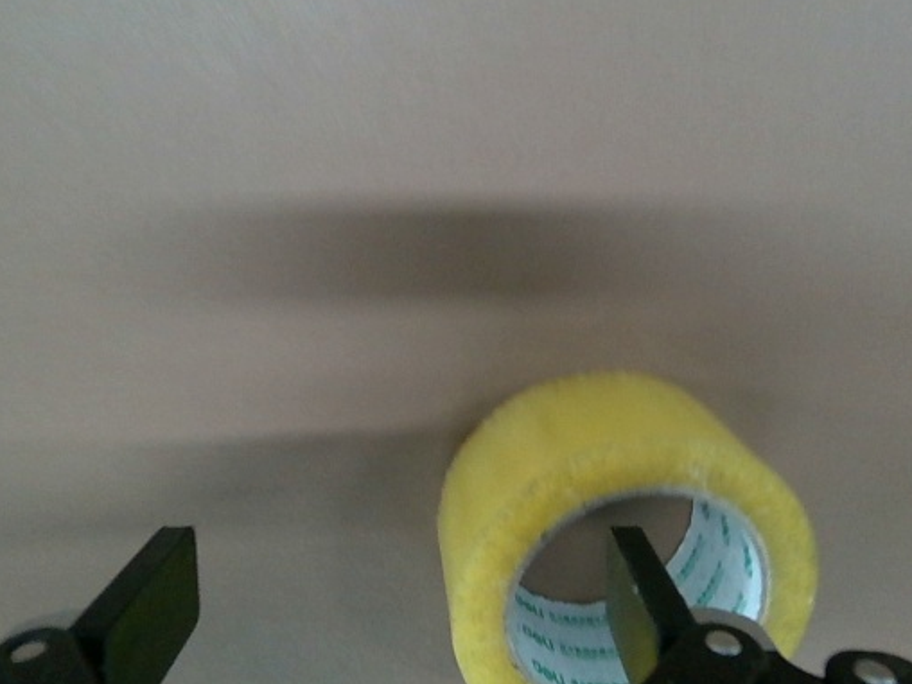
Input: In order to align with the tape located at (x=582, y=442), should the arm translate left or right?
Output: That's right.
